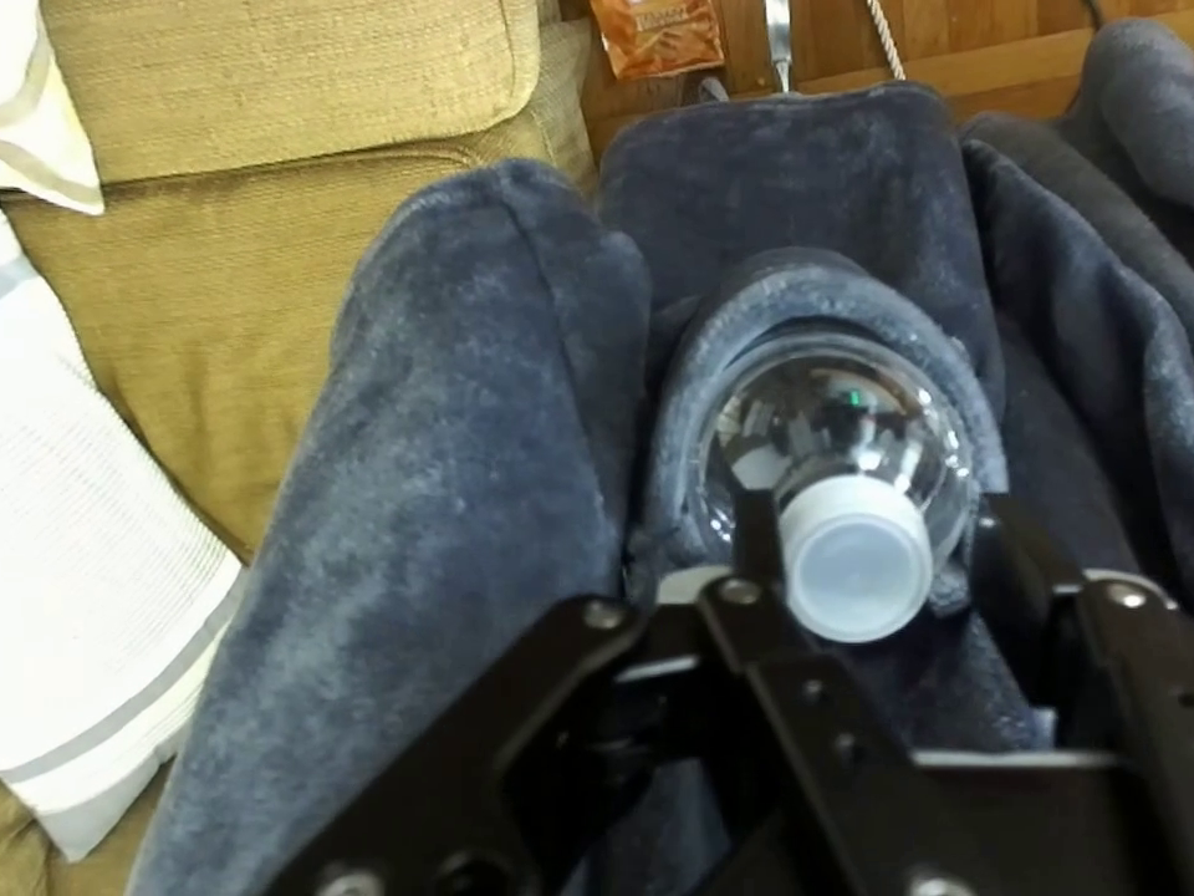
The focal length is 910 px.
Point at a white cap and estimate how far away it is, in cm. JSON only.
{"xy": [857, 545], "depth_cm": 15.7}
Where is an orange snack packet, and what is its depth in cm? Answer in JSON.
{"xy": [658, 47], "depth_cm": 107.7}
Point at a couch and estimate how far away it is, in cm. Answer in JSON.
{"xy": [277, 110], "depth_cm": 69.0}
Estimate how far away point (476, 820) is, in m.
0.085
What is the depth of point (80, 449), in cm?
83.2
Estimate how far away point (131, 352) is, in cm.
83.1
